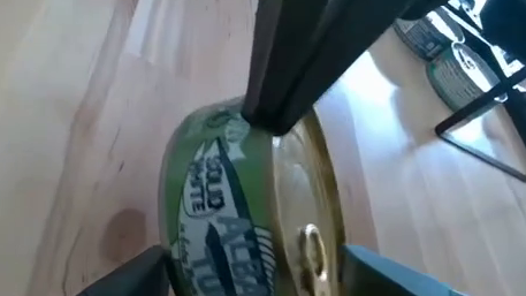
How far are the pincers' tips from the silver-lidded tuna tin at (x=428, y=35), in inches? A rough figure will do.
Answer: 17 inches
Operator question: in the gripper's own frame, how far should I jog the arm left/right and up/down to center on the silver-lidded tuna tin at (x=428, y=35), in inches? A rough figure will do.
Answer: 9 inches to the right, then 3 inches up
